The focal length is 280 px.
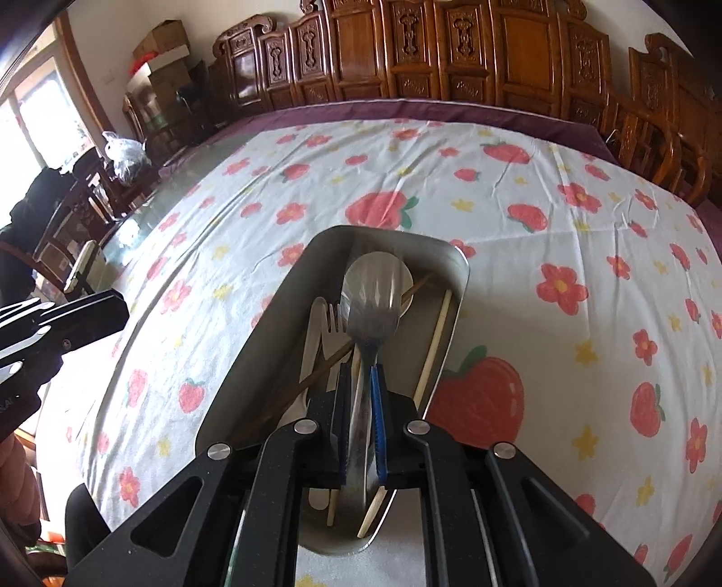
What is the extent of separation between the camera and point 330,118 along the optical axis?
85.9 cm

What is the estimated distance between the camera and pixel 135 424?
20.7cm

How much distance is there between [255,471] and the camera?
6.6 cm

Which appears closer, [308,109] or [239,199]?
[239,199]

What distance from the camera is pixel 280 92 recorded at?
1.103 metres

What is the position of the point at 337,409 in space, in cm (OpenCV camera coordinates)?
(-0.7, 3.6, 9.0)

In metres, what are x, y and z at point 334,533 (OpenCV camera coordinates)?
(-0.016, 0.152, 0.138)

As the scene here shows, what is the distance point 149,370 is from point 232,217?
24.5 centimetres

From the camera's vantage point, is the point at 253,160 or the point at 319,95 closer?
the point at 253,160

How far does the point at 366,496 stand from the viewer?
0.495ft

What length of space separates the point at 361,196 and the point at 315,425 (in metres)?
0.303

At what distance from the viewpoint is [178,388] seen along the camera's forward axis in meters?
0.224

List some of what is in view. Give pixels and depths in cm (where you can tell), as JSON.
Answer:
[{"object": "metal spoon", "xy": [375, 289]}, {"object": "metal tray", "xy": [461, 267], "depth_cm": 18.2}]

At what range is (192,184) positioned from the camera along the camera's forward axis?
1.709 feet

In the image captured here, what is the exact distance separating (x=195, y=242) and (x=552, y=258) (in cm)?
46.0

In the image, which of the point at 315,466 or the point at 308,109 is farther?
the point at 308,109

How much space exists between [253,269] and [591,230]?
398 millimetres

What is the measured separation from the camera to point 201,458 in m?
0.060
